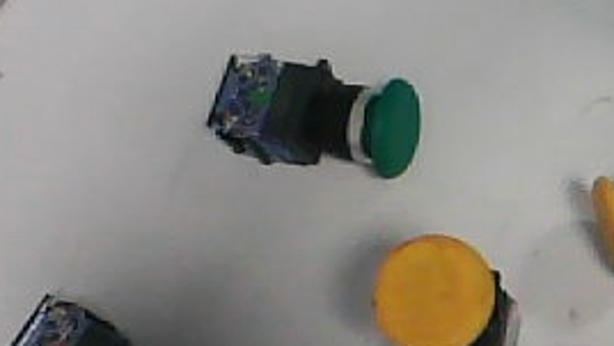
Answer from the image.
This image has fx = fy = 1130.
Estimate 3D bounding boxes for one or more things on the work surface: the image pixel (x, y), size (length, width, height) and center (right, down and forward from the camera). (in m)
- green push button switch: [392, 129], [0.035, 0.015, 0.034], [0.034, -0.014, 0.437] m

